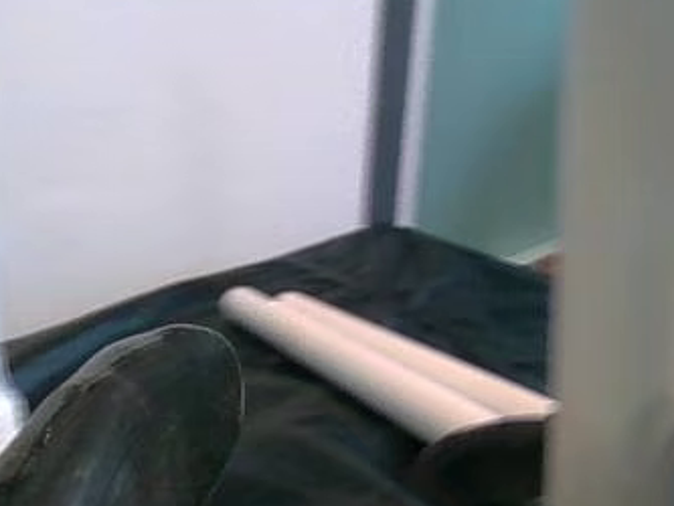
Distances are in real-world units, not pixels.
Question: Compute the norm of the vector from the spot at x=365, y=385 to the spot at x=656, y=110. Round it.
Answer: ~36 cm

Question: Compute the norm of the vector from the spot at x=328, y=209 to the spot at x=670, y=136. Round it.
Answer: ~74 cm

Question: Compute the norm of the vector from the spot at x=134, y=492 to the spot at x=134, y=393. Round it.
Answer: ~1 cm

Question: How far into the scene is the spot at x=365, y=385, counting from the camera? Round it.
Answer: ~47 cm

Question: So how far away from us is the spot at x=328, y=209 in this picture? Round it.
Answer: ~87 cm

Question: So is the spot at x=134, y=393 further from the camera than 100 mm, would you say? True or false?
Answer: false

